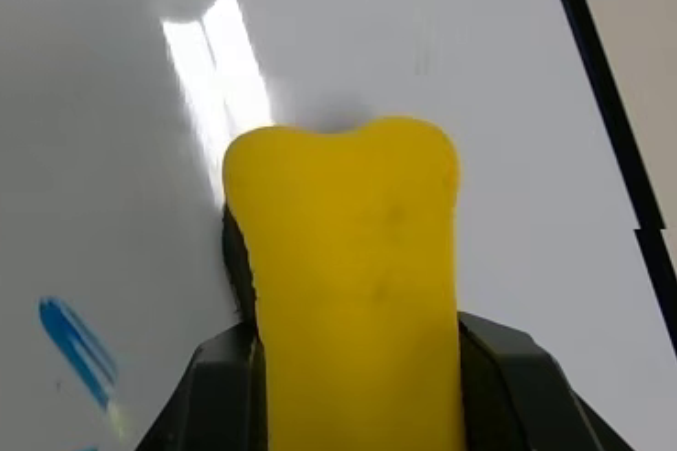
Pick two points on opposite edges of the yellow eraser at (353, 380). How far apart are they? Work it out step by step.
Actual span ≈ 2.3 cm
Edge pixels: (267, 387), (459, 372)
Apparent span = √((459 - 267)² + (387 - 372)²) = 193 px
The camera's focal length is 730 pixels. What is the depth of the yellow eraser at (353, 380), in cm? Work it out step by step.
Depth = focal length · actual span / apparent span = 730 · 2.3 / 193 = 8.7 cm
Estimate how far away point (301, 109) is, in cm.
11.4
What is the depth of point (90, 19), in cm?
11.2
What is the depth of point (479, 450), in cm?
8.3
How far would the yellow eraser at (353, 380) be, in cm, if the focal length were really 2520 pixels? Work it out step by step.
Depth = focal length · actual span / apparent span = 2520 · 2.3 / 193 = 30.0 cm
